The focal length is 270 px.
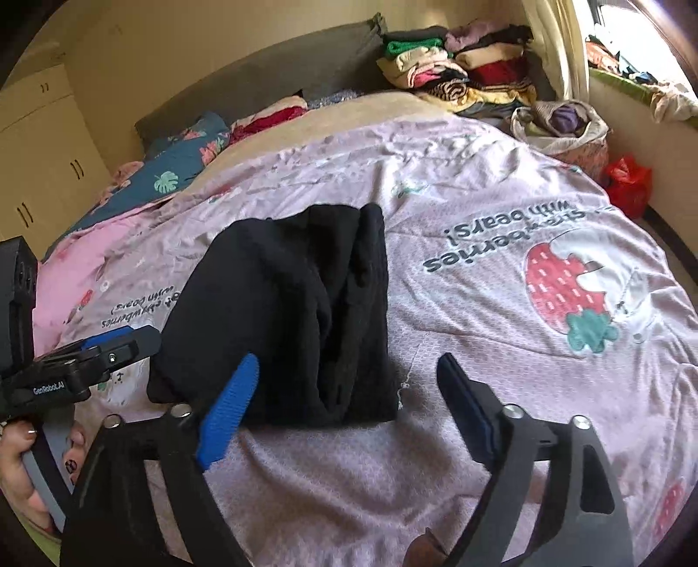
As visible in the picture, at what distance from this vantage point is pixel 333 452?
14.2 centimetres

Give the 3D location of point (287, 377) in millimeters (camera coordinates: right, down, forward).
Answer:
(-32, 49, 134)

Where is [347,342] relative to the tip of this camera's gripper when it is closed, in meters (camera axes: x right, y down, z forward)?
(-0.001, -0.006, 0.013)

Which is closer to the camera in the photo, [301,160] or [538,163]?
[538,163]

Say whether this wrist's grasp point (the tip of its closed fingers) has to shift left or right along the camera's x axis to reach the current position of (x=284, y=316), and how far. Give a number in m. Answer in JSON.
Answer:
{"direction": "left", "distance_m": 0.040}

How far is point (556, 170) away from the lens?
29.1 cm

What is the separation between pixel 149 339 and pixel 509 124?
157.1cm

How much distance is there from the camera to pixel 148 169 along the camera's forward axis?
0.818m

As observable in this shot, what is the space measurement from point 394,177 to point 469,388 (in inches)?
14.04

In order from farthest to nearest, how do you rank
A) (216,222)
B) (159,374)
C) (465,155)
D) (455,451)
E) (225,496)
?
(216,222), (465,155), (159,374), (225,496), (455,451)

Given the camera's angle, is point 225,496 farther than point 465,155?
No

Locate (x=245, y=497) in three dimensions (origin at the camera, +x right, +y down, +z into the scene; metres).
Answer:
(-0.069, 0.144, 0.130)

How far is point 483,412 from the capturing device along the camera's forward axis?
68mm

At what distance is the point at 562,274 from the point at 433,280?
0.122m

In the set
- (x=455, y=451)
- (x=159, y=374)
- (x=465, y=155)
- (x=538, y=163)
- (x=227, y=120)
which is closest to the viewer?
(x=455, y=451)

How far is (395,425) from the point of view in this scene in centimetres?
14.5

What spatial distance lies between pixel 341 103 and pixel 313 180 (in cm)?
121.5

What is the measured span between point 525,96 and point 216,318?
1.764 meters

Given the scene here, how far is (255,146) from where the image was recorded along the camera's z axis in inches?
39.86

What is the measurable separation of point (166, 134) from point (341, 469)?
2.422 m

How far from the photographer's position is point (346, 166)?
0.461m

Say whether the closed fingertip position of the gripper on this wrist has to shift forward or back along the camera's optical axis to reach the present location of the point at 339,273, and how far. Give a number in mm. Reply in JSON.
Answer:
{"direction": "forward", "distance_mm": 64}

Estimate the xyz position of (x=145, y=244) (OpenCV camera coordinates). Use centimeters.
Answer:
(-49.7, -10.2, 51.5)

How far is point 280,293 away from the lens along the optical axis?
0.180m

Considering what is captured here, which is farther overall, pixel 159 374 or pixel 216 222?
pixel 216 222

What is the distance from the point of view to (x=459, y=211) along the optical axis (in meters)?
0.272

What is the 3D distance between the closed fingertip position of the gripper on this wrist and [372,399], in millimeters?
38
